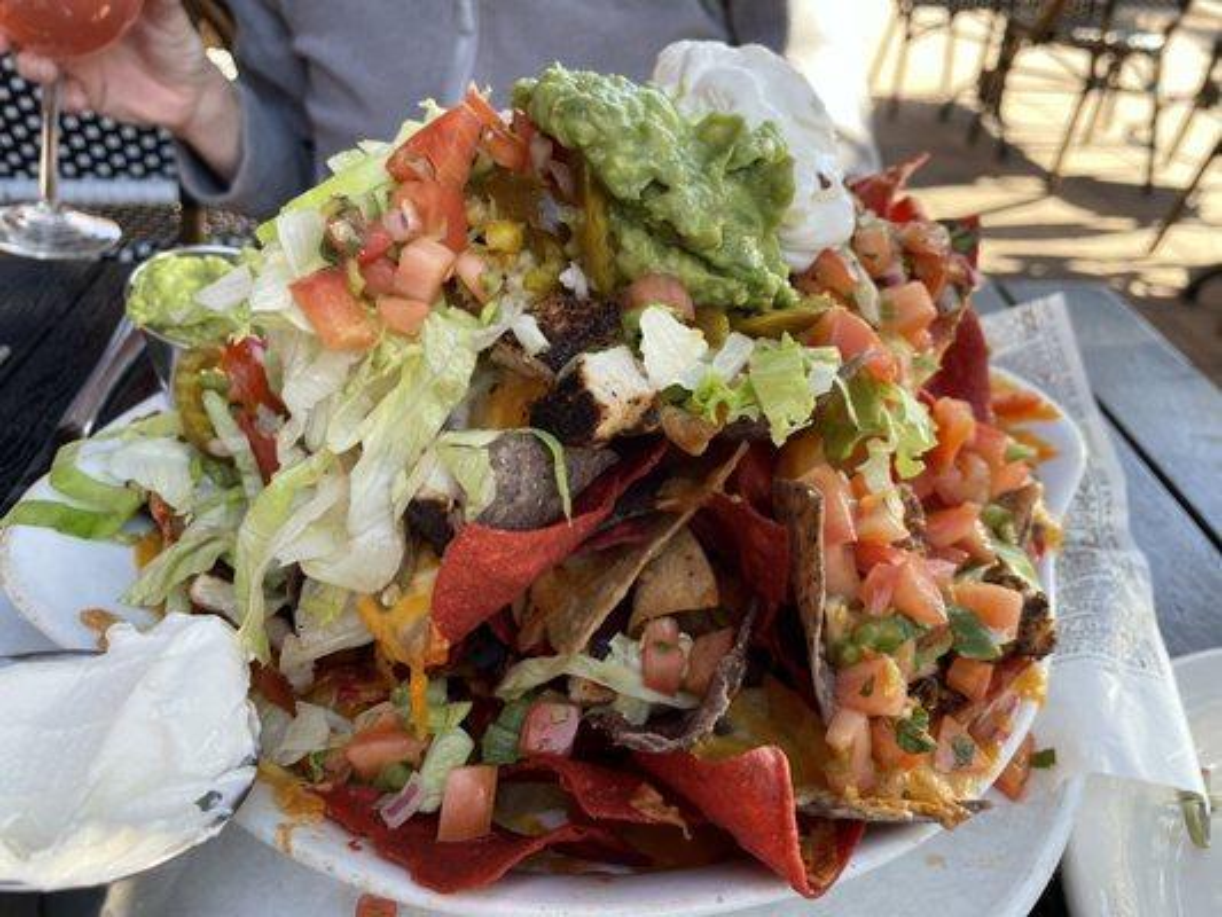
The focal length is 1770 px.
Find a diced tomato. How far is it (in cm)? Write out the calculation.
Position in the image: (854, 342)
Opposite edges: (819, 319), (897, 372)
Apparent span = sqrt((897 - 819)^2 + (372 - 319)^2) = 94 px
Physical span ≈ 2.5 cm
Depth = focal length * physical span / apparent span = 1770 * 2.5 / 94 = 47.1 cm
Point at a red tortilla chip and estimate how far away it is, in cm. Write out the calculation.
Position in the image: (457, 856)
Opposite edges: (329, 817), (629, 853)
Apparent span = sqrt((629 - 329)^2 + (853 - 817)^2) = 302 px
Physical span ≈ 7.1 cm
Depth = focal length * physical span / apparent span = 1770 * 7.1 / 302 = 41.6 cm
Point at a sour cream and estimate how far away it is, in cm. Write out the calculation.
Position in the image: (792, 118)
Opposite edges: (702, 42), (849, 237)
Apparent span = sqrt((849 - 702)^2 + (237 - 42)^2) = 244 px
Physical span ≈ 6.9 cm
Depth = focal length * physical span / apparent span = 1770 * 6.9 / 244 = 50.1 cm
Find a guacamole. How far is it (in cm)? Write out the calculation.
Position in the image: (675, 184)
Opposite edges: (542, 74), (794, 294)
Apparent span = sqrt((794 - 542)^2 + (294 - 74)^2) = 335 px
Physical span ≈ 8.4 cm
Depth = focal length * physical span / apparent span = 1770 * 8.4 / 335 = 44.4 cm
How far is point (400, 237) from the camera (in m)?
0.45
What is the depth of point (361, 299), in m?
0.45
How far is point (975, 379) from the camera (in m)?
0.59
